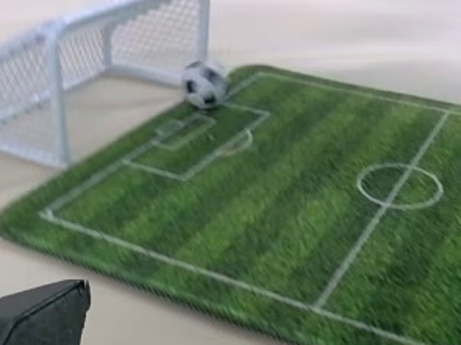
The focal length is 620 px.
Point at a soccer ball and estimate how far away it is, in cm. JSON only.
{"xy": [203, 78], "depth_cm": 30.6}
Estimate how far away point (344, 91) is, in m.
0.333
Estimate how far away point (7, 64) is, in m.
0.240
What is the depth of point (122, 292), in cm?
19.2
